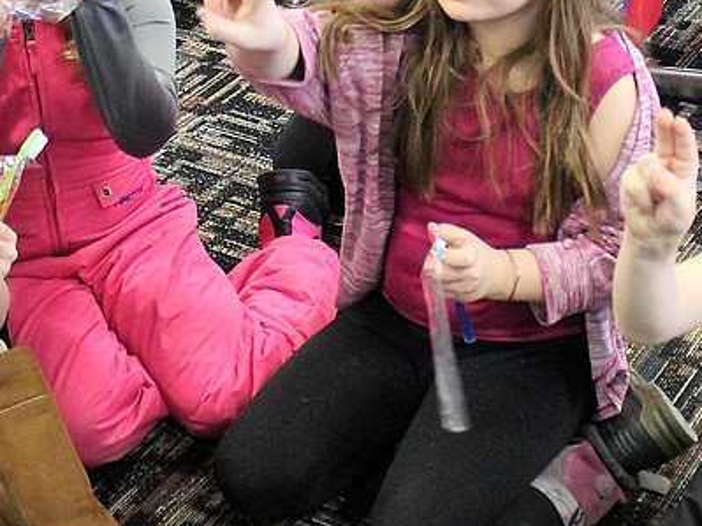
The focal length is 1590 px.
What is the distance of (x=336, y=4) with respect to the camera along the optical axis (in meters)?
1.80

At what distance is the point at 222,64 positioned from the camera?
3.00 meters

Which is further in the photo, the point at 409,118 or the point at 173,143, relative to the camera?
the point at 173,143

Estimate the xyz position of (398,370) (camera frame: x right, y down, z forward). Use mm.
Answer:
(58, 127, 1907)

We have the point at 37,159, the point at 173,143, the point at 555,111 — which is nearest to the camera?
the point at 555,111

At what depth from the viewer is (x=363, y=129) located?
5.92 feet

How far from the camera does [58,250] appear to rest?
2075mm

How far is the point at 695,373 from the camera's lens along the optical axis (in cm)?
214

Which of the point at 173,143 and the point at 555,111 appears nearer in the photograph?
the point at 555,111

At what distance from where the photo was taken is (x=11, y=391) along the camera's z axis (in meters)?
1.76

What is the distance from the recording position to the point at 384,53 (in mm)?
1769

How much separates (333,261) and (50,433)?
1.94 feet

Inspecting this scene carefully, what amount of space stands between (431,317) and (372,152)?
20 centimetres

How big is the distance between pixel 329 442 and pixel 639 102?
0.54 m

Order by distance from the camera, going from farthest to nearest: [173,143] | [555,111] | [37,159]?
[173,143], [37,159], [555,111]

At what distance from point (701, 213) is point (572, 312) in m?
0.81

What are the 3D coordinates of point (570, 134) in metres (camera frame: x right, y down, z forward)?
(0.24, -0.14, 1.71)

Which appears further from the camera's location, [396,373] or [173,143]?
[173,143]

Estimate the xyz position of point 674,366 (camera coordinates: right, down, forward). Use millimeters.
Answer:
(443, 143, 2157)

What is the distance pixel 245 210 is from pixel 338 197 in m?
0.21

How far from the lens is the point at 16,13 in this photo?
6.30ft

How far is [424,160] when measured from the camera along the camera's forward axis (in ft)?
5.92

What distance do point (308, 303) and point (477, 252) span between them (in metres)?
0.54
